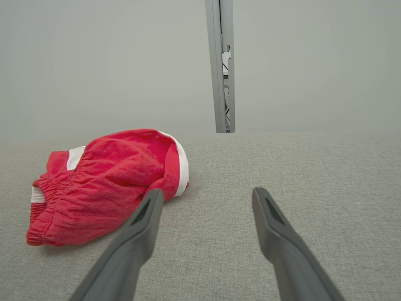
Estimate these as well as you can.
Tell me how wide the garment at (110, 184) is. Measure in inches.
3.8
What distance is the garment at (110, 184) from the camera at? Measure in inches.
8.3
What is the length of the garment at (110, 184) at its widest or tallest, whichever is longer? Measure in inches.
6.9
